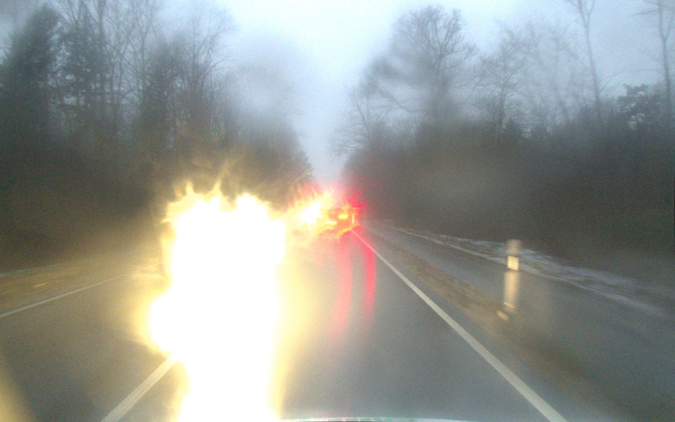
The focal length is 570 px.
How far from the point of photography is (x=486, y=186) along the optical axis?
45067 millimetres

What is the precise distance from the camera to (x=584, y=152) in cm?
2175

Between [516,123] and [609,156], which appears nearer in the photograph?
[609,156]

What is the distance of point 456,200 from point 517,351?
38.1 meters

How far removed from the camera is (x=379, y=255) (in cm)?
1926

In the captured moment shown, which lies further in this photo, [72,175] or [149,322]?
[72,175]

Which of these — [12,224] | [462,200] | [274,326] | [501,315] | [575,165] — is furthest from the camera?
[462,200]

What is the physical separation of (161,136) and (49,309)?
31.5 metres

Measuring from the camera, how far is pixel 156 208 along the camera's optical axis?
38861 mm

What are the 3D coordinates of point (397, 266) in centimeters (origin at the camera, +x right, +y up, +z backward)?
(145, -147, -1503)

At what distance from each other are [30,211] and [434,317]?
1779 centimetres

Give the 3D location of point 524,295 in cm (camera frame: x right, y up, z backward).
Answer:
(268, -124, -837)

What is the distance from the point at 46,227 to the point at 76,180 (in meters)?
3.05

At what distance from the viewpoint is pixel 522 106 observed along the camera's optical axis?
24461 millimetres

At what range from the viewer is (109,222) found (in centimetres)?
2796

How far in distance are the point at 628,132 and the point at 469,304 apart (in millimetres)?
11035

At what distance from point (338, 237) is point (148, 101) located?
21.2 m

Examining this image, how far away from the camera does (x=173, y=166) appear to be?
3924 centimetres

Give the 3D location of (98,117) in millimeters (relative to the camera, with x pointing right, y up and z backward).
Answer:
(-17250, 6057, -40000)

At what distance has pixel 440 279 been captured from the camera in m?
12.8

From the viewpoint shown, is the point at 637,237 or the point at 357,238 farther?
the point at 357,238

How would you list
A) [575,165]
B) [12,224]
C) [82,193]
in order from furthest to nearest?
[82,193] → [575,165] → [12,224]

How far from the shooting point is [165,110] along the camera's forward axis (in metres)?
40.5
